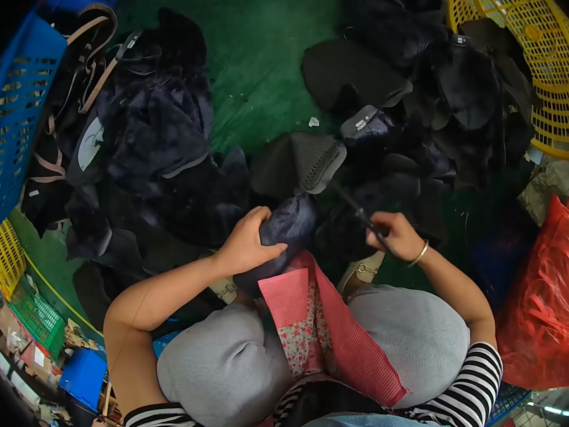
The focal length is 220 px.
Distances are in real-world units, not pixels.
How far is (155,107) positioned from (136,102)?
0.210ft

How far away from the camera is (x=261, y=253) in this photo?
11.82 inches

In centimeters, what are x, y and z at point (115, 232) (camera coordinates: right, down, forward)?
(-47.2, 4.8, 47.2)

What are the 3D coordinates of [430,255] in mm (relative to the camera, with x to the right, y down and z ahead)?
(237, 68, 295)

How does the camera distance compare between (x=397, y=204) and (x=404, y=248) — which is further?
(x=397, y=204)

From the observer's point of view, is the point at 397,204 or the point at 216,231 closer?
the point at 216,231

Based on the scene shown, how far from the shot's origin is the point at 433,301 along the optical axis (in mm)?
199

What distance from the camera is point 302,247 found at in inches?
16.03

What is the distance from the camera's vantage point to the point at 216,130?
421 millimetres

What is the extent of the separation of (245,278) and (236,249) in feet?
0.285

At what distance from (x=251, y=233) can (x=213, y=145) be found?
0.787ft

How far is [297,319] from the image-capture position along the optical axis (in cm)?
30.8

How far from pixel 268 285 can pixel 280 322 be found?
62 mm

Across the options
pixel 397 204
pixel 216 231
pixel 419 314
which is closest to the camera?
pixel 419 314

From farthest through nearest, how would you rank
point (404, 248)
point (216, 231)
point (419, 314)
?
1. point (216, 231)
2. point (404, 248)
3. point (419, 314)

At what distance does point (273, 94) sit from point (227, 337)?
1.395ft

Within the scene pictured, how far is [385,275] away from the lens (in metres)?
0.664

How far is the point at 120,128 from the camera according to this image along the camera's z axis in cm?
27.1

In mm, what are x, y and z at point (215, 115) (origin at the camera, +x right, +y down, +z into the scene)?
(-145, -202, 407)

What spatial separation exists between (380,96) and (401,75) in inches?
2.65

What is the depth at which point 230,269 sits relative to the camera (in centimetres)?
28.4

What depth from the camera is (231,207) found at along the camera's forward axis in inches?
15.96
